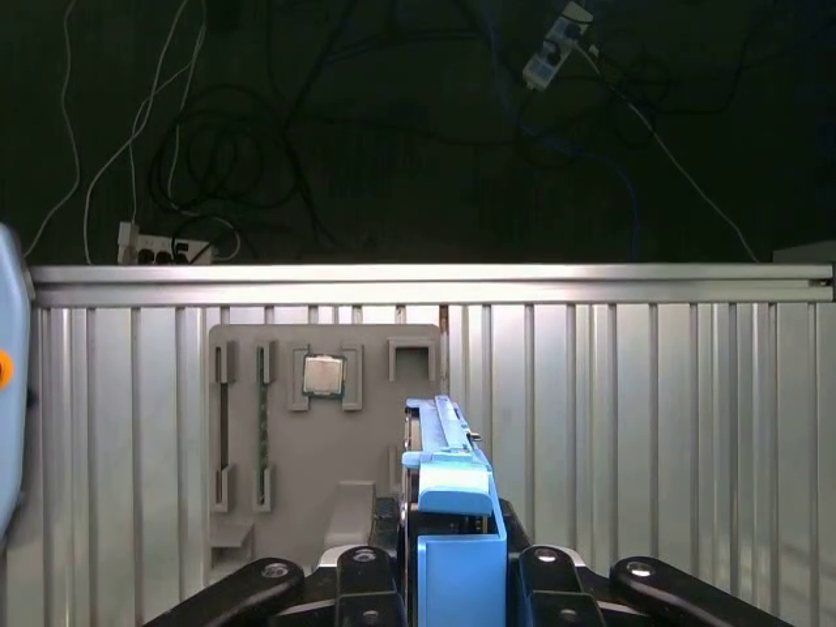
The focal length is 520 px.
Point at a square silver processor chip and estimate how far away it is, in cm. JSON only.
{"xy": [323, 379], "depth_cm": 44.9}
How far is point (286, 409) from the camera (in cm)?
45.7
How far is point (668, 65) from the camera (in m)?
1.337
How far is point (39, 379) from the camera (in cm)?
45.2
